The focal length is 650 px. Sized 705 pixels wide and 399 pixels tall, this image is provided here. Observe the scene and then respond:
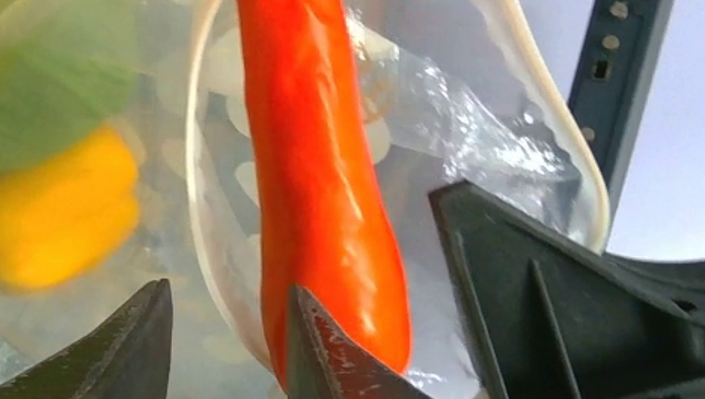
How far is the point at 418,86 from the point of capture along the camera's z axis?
0.199m

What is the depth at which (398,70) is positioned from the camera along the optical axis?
7.74 inches

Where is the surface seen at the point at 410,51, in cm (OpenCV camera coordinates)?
(1.6, -4.3, 19.5)

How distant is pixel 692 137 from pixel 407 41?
81.5 cm

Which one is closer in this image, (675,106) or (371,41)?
(371,41)

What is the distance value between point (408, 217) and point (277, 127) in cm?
8.0

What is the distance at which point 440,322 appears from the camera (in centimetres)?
23.0

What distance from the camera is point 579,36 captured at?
3.134 ft

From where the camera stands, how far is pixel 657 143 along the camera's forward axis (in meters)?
0.903

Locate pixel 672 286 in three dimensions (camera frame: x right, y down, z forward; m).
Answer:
(0.103, 0.029, 0.228)

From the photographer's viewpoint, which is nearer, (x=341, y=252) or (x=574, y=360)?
(x=341, y=252)

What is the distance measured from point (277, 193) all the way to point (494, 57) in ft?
0.249

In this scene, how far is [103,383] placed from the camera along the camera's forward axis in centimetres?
8.1

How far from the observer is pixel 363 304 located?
0.516 feet

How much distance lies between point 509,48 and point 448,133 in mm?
33

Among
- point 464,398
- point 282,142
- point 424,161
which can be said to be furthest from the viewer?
point 464,398

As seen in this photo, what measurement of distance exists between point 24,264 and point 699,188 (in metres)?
0.840

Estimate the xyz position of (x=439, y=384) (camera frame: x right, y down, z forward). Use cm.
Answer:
(2.9, 6.5, 23.3)

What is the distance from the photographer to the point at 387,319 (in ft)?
0.528

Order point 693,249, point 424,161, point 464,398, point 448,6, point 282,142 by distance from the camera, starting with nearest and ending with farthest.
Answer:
point 282,142 < point 448,6 < point 424,161 < point 464,398 < point 693,249

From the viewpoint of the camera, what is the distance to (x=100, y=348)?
94 millimetres

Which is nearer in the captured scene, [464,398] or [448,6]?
[448,6]
